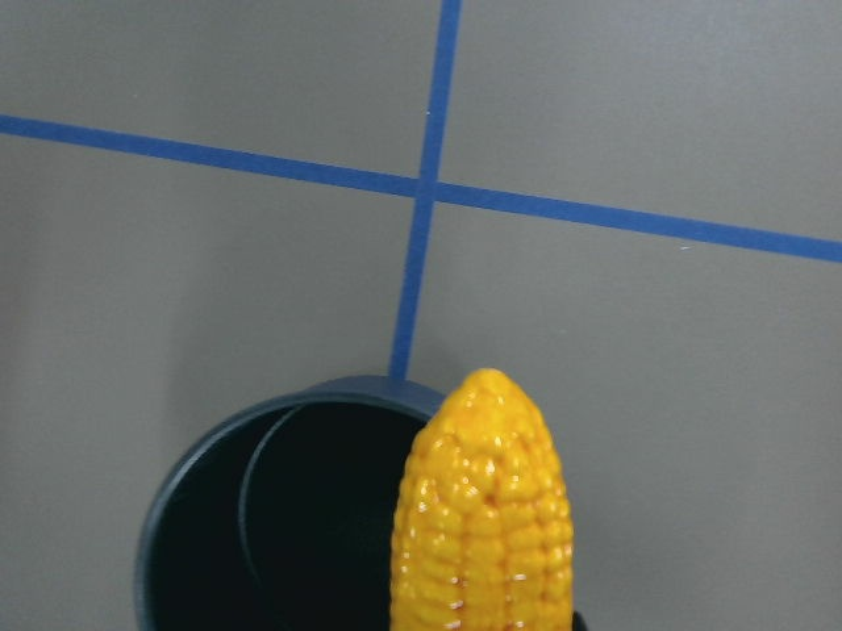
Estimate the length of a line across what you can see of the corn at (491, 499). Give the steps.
True size ≈ 4.5 cm
Endpoints: (399, 499), (567, 499)
Size in the image = 567 - 399 = 168 px
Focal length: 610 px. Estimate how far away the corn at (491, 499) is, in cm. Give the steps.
Depth = focal length · true size / size in the image = 610 · 4.5 / 168 = 16.3 cm
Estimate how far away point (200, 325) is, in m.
0.33
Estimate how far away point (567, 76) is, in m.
0.31
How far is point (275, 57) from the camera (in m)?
0.32
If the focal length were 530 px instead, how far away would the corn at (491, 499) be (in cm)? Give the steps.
Depth = focal length · true size / size in the image = 530 · 4.5 / 168 = 14.2 cm
